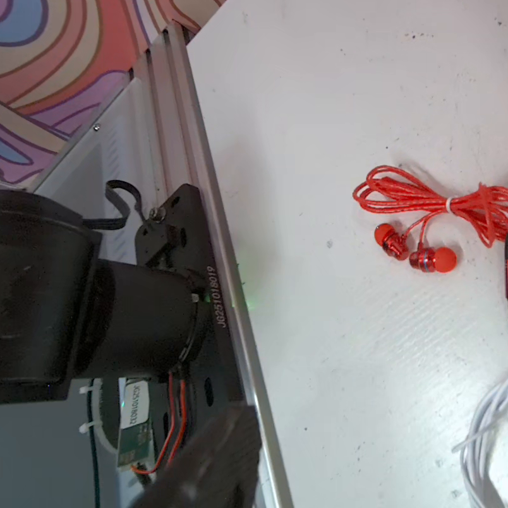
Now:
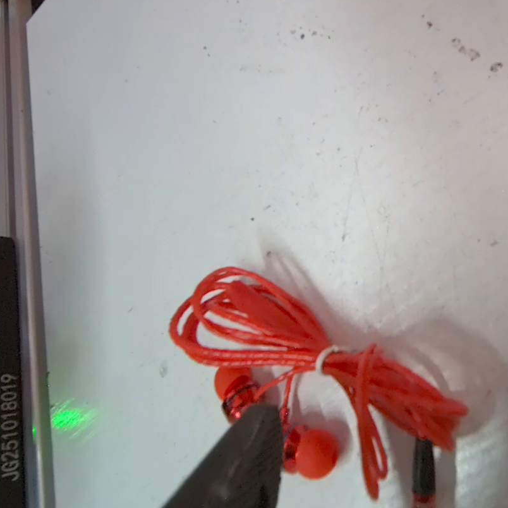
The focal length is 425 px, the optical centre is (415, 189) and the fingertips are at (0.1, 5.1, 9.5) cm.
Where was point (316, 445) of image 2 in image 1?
[445, 253]
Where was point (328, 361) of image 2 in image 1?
[454, 201]
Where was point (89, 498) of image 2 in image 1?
[282, 328]
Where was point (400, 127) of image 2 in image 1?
[484, 83]
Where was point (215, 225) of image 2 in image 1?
[360, 154]
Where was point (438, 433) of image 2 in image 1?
out of view
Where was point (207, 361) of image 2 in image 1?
[379, 211]
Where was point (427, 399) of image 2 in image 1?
out of view
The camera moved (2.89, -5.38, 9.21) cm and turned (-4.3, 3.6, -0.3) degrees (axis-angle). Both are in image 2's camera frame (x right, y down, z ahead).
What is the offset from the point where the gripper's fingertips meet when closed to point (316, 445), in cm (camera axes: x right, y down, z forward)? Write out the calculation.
Match in image 1: (445, 253)
Lens distortion: small
Without the rotation = (445, 253) rotated by (4.3, -3.6, 0.3) degrees = (418, 221)
Disparity in y = 221 - 445 = -224 px
Pixels from centre = 221 - 189 = 32 px
Depth = (focal length * move down - pixels from centre * move ahead) / disparity = (425 * (-5.38) - 32 * 9.21) / (-224) = (-2286.5 - 294.72) / (-224) = -2581.22 / (-224) = 11.5 cm
Right of the camera ~ -2.7 cm
Down from the camera ~ 6.5 cm
Offset = (right, down, depth) - fingertips = (-2.7, 6.5, 11.5) - (0.1, 5.1, 9.5) = (-2.8, 1.4, 2.0) cm
Between the fingers? no
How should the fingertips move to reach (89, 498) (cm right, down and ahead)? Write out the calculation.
Match in image 1: (282, 328)
Lens distortion: small
Without the rotation = (282, 328) rotated by (4.3, -3.6, 0.3) degrees = (255, 295)
Disparity in y = 295 - 498 = -203 px
Pixels from centre = 295 - 189 = 106 px
Depth = (focal length * move down - pixels from centre * move ahead) / disparity = (425 * (-5.38) - 106 * 9.21) / (-203) = (-2286.5 - 976.26) / (-203) = -3262.76 / (-203) = 16.1 cm
Right of the camera ~ -12.4 cm
Down from the camera ~ 11.0 cm
Offset = (right, down, depth) - fingertips = (-12.4, 11.0, 16.1) - (0.1, 5.1, 9.5) = (-12.5, 5.9, 6.6) cm
Between the fingers? no
